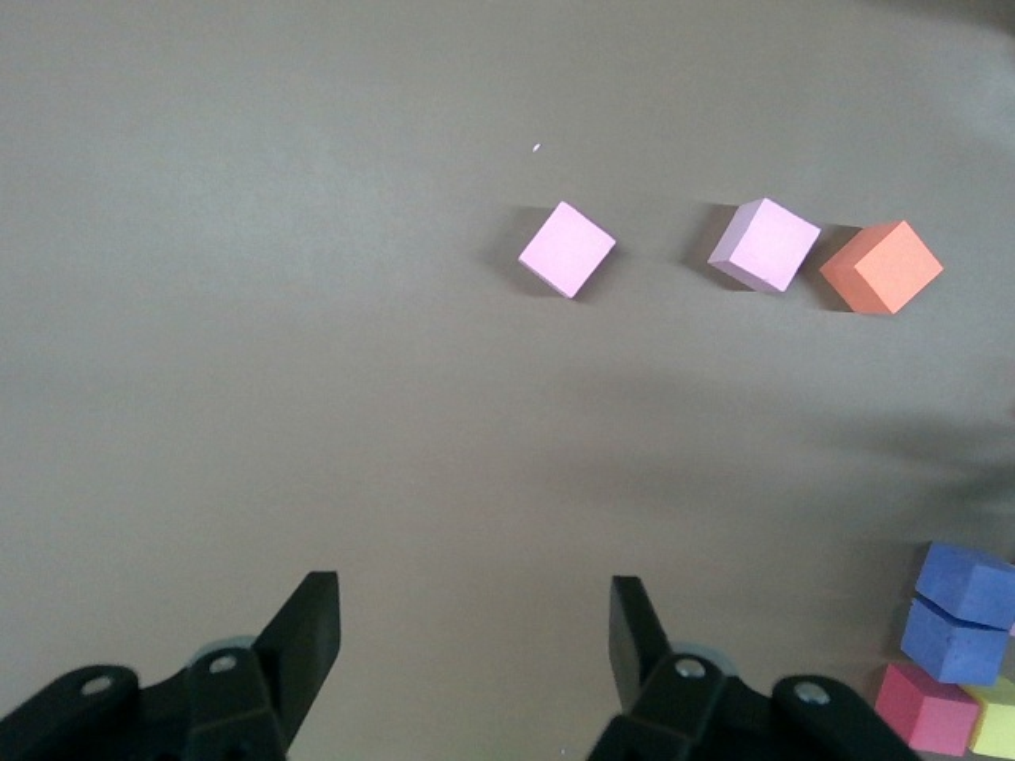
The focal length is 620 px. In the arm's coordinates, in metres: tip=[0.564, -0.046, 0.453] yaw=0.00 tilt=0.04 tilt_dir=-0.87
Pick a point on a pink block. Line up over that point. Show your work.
Pink block: pixel (568, 246)
Where the gripper would land: (490, 394)
Offset right in the picture ≈ 0.072 m
Offset up in the picture ≈ 0.138 m
Picture right, in the arm's axes = (cos(yaw), sin(yaw)) = (cos(0.00), sin(0.00)) = (1.000, 0.000)
Picture up, in the arm's axes = (-sin(yaw), cos(yaw)) = (0.000, 1.000)
Move = offset right × picture right + offset up × picture up = 0.072 × (1.000, 0.000) + 0.138 × (0.000, 1.000) = (0.072, 0.138) m
Target = tip + move = (0.564, -0.046) + (0.072, 0.138) = (0.636, 0.092) m
Length of the move = √(0.072² + 0.138²) = 0.156 m
Lined up to begin with (within 0.02 m)? 0.156 ≥ 0.02, so no
